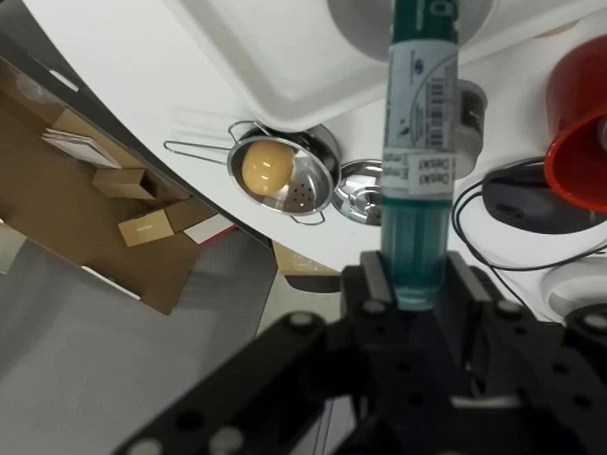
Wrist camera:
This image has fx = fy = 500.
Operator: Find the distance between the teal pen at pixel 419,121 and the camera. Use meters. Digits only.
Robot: 0.149
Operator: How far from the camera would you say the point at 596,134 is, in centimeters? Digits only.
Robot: 34.2
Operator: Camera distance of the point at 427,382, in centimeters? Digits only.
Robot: 9.2
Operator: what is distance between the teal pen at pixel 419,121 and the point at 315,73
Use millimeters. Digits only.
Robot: 263
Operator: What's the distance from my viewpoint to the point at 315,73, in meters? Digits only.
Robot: 0.394
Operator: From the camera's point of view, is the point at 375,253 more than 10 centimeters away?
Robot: yes
